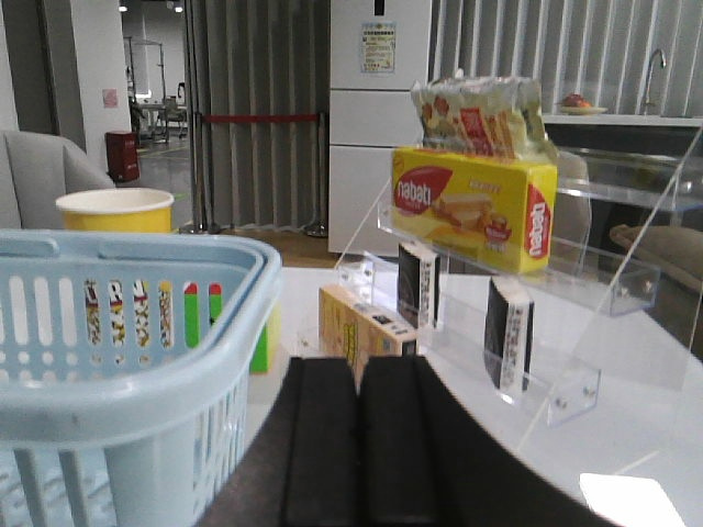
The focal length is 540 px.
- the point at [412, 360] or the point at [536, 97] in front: the point at [412, 360]
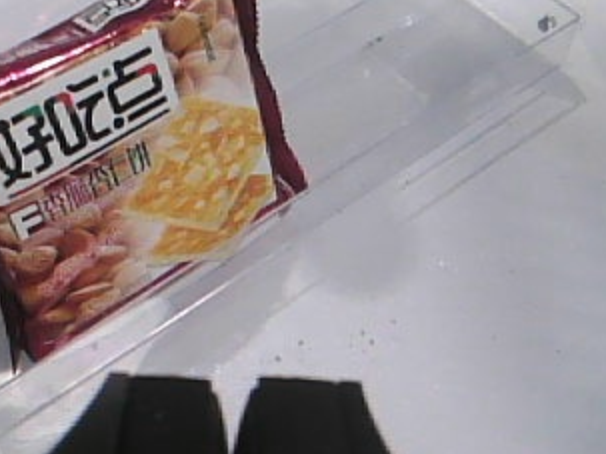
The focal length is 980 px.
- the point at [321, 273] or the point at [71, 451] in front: the point at [71, 451]
